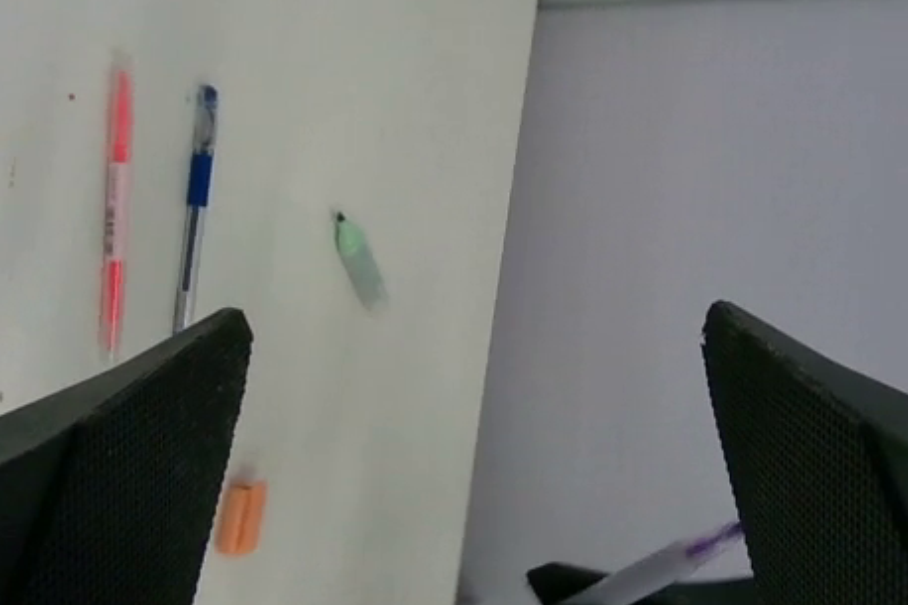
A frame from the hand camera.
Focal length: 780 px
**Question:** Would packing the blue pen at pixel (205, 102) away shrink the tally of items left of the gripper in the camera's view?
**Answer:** yes

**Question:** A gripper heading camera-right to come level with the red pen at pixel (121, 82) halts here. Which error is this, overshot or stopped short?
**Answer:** overshot

